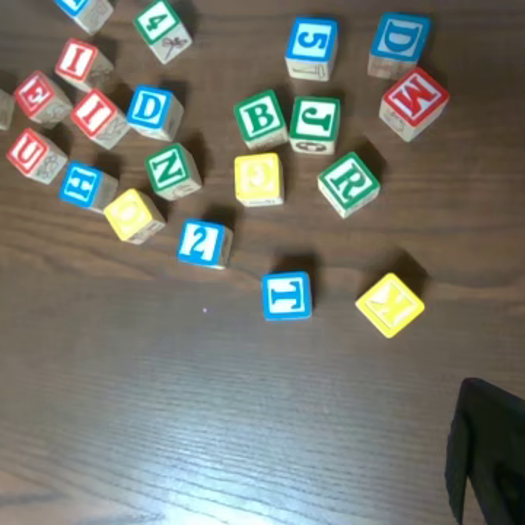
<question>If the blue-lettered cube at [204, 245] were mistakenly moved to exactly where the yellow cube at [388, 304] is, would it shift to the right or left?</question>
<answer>right</answer>
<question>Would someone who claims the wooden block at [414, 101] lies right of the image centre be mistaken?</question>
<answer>no</answer>
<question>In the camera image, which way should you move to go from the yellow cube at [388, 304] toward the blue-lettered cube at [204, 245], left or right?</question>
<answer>left</answer>
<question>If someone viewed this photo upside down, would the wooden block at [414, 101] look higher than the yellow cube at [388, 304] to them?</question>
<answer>no</answer>
